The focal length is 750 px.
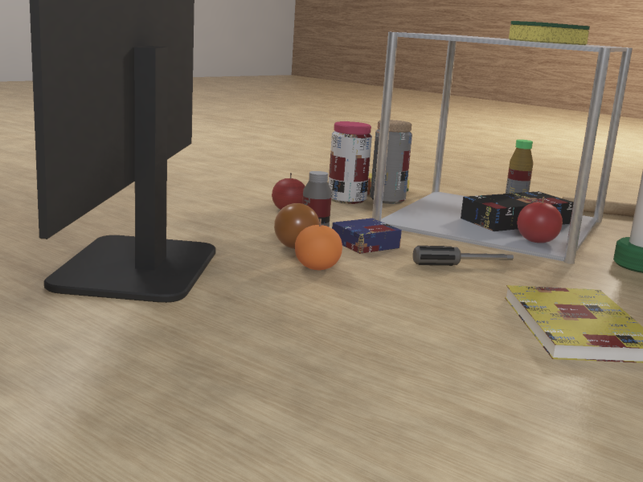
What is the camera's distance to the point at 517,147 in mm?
1380

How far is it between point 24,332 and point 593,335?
1.960 ft

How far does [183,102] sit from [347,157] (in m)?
0.353

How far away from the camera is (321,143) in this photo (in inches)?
81.10

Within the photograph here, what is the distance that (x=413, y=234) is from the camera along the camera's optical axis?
1.224 m

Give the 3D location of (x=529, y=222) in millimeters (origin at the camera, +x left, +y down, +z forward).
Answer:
(-324, -28, 1172)

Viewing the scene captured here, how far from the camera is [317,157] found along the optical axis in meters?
1.840

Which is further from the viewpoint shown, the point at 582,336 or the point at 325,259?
the point at 325,259

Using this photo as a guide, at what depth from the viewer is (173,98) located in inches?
41.96

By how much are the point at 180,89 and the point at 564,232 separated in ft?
2.215

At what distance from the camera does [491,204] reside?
1.262m

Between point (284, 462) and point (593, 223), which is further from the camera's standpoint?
point (593, 223)

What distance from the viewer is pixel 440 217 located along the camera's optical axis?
4.326ft

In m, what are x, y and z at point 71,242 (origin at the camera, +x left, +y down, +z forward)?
(0.353, 0.002, 1.062)

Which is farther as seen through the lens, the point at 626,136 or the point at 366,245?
the point at 626,136

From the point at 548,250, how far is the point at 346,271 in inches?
13.82

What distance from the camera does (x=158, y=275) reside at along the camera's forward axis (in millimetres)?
925
